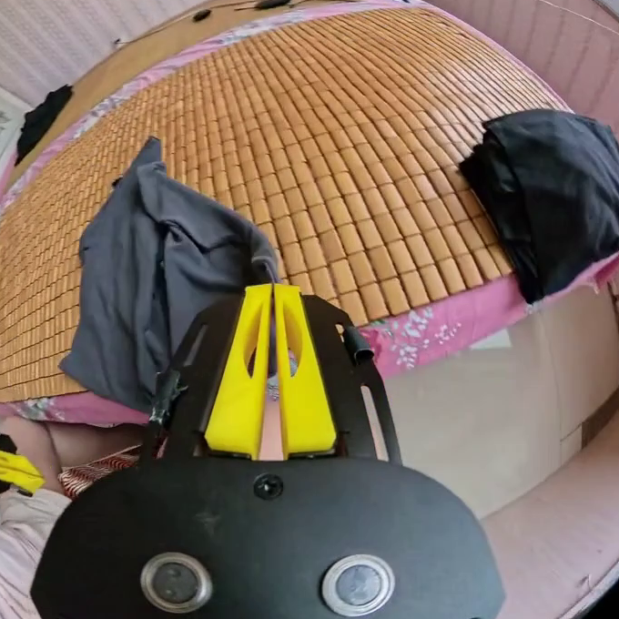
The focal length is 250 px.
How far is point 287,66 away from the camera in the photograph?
1.341 feet

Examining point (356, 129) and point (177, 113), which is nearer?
point (356, 129)

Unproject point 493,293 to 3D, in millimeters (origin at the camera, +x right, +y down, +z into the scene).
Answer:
(233, -15, 279)

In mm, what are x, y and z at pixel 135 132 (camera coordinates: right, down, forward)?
(-428, -445, 441)

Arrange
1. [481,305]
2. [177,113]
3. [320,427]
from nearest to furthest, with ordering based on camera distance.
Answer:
[320,427] < [481,305] < [177,113]

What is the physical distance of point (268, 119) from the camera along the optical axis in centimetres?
37.6

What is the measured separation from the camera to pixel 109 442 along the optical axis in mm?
619

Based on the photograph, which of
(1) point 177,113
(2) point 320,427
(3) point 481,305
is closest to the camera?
(2) point 320,427

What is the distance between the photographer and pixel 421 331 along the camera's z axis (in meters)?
0.290

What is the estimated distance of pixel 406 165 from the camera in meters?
0.321

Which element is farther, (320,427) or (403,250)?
(403,250)

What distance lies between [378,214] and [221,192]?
23.6 cm

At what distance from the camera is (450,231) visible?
0.296 meters

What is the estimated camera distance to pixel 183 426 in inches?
2.30

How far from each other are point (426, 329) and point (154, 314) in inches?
13.98

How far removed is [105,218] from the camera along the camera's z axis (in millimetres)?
371

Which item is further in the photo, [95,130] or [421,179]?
[95,130]

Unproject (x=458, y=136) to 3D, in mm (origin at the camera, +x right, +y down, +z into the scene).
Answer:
(254, -266, 319)

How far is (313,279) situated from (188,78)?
2.268ft

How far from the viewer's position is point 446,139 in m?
0.320

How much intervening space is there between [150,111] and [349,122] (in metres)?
0.539

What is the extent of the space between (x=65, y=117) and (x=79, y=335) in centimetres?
129.8

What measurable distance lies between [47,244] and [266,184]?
61.2cm
